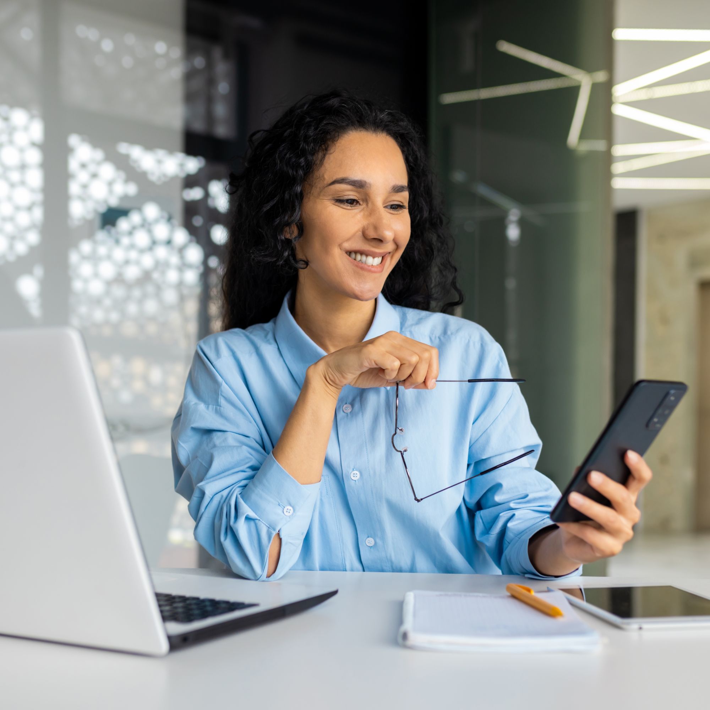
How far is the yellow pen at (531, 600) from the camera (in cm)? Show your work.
Edge pixels: (507, 584), (562, 615)
Physical span across the line of sight ≈ 7.8 cm
Span in the image = √((562 - 507)² + (615 - 584)²) = 63 px
Focal length ≈ 770 px
Distance = focal length × physical span / span in the image = 770 × 7.8 / 63 = 95.3 cm
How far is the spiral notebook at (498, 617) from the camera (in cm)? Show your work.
Edge pixels: (398, 634), (597, 634)
Physical span across the line of sight ≈ 21.6 cm
Span in the image = 597 - 398 = 199 px
Distance = focal length × physical span / span in the image = 770 × 21.6 / 199 = 83.6 cm
